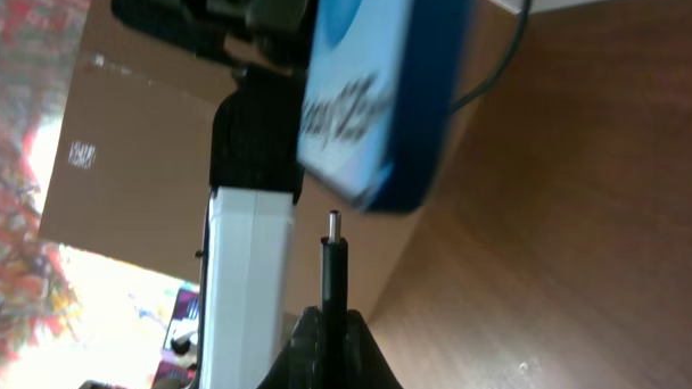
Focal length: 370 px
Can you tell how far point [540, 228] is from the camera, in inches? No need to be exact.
It's about 21 in away.

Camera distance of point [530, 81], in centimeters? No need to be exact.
The depth is 66 cm.

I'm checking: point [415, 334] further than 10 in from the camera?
yes

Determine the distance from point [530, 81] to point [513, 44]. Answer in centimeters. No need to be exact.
The distance is about 13 cm.

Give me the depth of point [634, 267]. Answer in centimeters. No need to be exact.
Close to 40 cm.

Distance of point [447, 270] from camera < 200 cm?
yes

